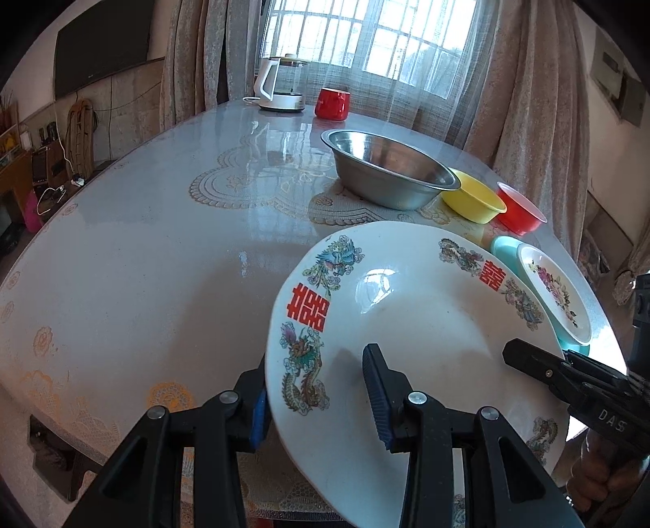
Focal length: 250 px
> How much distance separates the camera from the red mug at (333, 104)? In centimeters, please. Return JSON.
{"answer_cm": 51.8}
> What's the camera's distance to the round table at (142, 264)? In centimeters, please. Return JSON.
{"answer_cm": 15.2}
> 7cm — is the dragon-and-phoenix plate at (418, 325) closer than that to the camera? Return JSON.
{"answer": false}
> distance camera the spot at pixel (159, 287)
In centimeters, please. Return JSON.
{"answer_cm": 14.3}
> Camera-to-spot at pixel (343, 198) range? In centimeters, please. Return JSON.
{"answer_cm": 26.0}
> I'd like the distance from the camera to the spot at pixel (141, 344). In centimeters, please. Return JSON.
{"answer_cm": 11.5}
